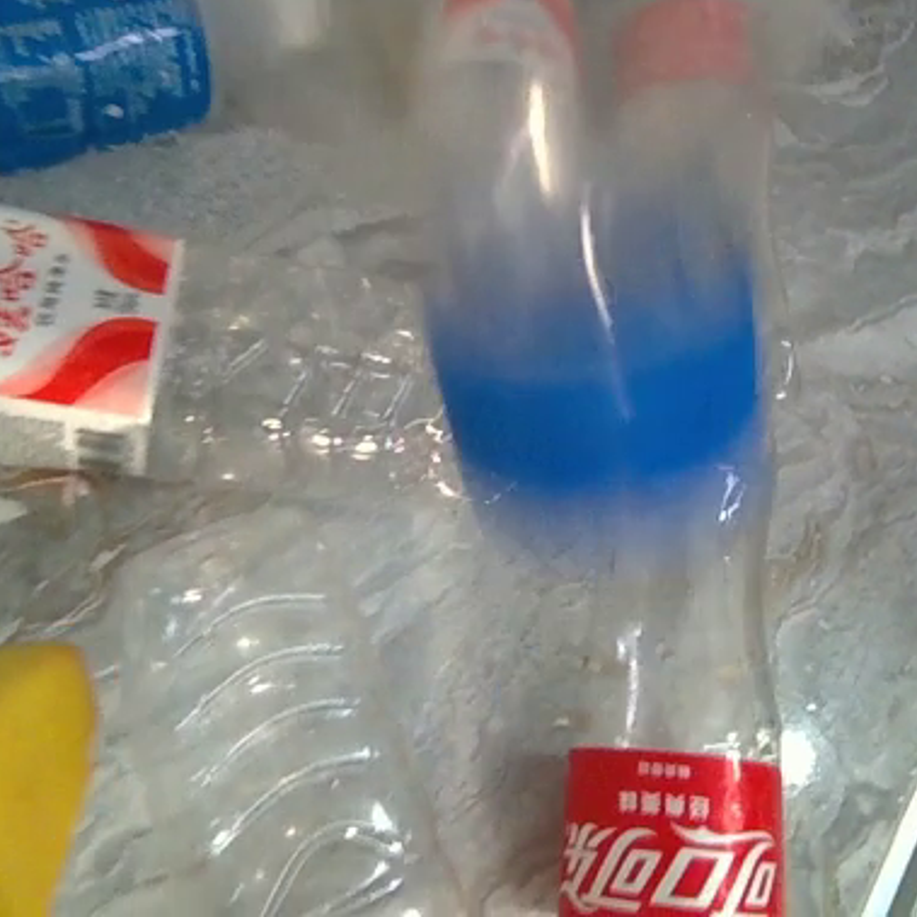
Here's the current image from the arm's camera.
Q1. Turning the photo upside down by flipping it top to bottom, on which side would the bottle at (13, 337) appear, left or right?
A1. Left.

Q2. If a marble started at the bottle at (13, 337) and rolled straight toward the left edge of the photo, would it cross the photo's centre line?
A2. No.

